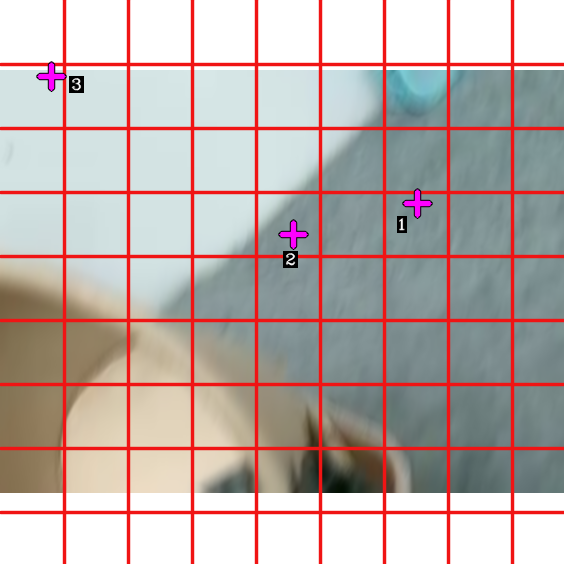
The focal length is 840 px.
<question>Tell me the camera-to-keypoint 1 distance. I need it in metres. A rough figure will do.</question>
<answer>0.32 m</answer>
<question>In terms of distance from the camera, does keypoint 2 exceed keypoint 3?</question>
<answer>no</answer>
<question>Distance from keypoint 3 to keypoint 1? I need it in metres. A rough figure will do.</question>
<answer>0.17 m</answer>
